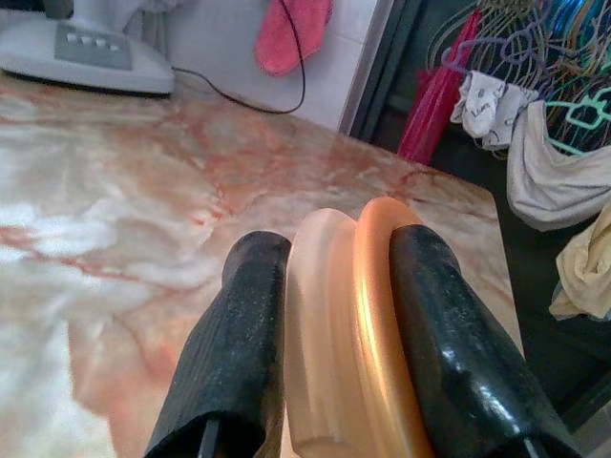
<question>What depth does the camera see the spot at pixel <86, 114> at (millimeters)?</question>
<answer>475 mm</answer>
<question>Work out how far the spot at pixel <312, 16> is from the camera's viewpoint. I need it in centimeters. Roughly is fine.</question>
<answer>72 cm</answer>
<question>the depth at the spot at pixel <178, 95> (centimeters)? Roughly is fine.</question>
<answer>64 cm</answer>
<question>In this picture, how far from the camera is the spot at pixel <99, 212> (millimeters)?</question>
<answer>315 mm</answer>
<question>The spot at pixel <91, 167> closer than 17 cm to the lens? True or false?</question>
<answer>false</answer>
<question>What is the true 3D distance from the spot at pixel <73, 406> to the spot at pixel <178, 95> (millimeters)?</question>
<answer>563 mm</answer>
